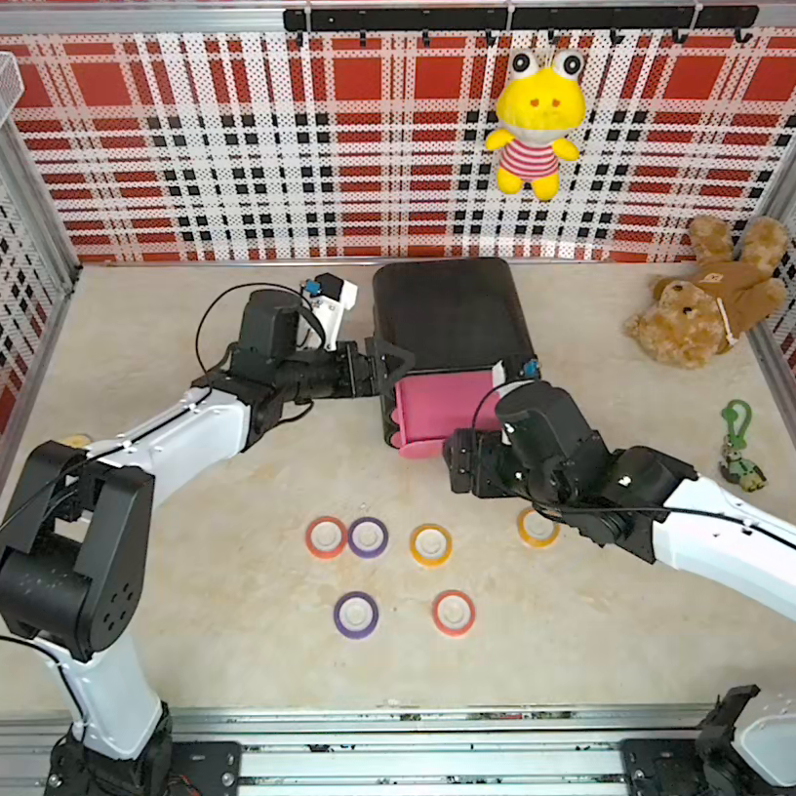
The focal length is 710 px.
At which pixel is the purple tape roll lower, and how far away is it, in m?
(356, 613), 0.866 m
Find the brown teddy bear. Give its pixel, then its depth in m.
(686, 322), 1.042 m
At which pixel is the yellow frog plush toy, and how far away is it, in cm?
(539, 111), 93.7 cm
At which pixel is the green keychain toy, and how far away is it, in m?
(738, 411), 1.047 m
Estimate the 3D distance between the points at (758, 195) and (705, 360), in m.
0.334
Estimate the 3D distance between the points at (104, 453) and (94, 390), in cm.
61.1
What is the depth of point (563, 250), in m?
1.288
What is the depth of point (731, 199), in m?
1.182
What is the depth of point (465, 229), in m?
1.264
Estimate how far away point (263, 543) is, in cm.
92.1
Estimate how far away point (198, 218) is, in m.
1.227
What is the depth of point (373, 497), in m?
0.965
